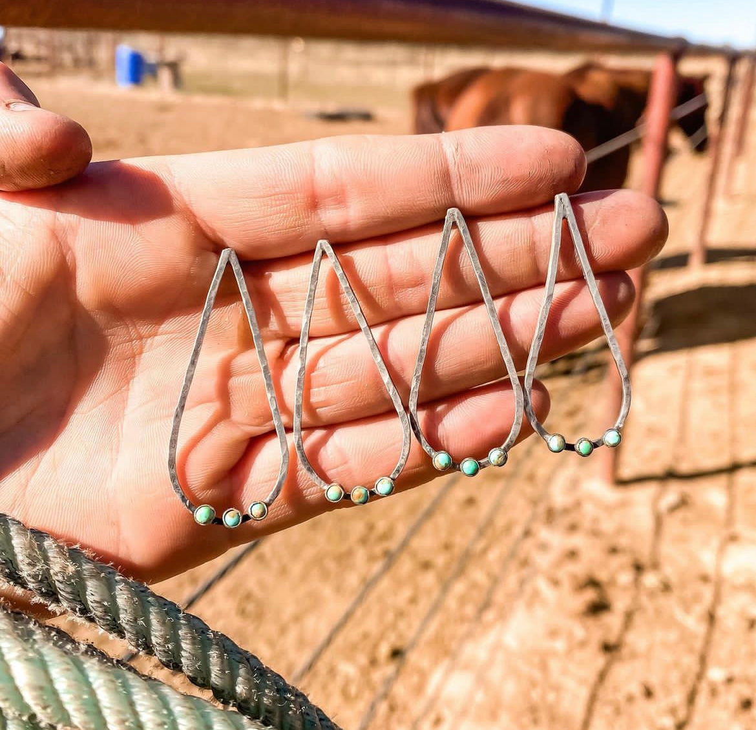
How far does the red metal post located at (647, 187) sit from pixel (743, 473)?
100 cm
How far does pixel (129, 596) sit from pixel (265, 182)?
73 cm
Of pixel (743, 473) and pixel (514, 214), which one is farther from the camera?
pixel (743, 473)
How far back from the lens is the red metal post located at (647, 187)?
325 cm
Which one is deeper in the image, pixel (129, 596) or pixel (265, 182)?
pixel (265, 182)
